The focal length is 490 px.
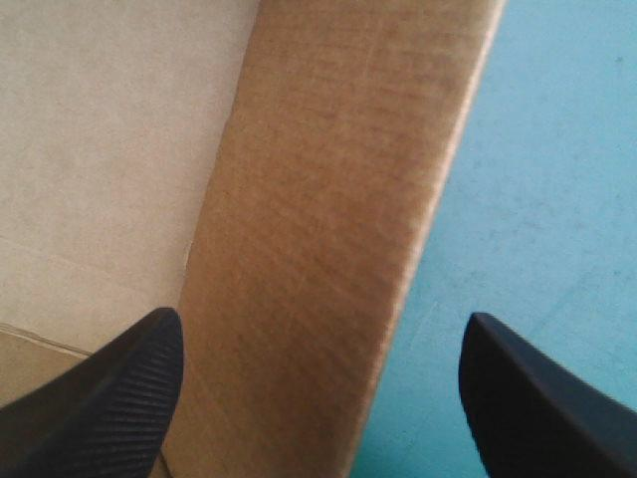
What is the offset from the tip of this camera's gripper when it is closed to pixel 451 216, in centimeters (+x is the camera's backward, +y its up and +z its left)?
(-8.5, 3.2, -5.5)

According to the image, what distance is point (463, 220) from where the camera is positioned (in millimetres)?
207

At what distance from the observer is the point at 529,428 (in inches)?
3.47

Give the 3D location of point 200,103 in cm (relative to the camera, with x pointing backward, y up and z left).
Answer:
(-20.5, 4.7, 4.9)

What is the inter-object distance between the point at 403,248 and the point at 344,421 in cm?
3.9

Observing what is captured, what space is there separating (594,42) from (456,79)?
0.459 ft

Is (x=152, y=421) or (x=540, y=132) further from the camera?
(x=540, y=132)

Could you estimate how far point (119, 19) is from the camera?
0.663 ft

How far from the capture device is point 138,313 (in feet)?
0.702

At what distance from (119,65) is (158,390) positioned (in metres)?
0.148

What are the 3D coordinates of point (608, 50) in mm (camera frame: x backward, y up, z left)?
(-200, 67, -117)

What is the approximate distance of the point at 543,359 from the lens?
0.096 m

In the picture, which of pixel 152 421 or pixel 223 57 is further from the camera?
pixel 223 57

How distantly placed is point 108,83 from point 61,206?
0.184 feet

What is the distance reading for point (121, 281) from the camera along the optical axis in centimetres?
21.3

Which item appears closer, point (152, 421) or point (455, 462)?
point (152, 421)

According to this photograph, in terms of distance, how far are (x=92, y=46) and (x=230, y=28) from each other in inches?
2.26

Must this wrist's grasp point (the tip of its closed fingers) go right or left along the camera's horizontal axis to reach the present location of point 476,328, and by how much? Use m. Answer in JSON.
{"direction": "right", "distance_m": 0.034}

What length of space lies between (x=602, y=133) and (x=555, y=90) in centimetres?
2.6

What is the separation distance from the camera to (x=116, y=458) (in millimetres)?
87

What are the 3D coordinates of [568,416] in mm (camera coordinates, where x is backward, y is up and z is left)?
(-77, -31, -39)

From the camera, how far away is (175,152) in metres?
0.208

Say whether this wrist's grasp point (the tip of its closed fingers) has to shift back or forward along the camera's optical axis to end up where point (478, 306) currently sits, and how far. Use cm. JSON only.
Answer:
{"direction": "forward", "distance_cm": 8.8}

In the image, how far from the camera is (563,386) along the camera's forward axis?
86 millimetres

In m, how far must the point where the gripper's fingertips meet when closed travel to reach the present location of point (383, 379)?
0.103
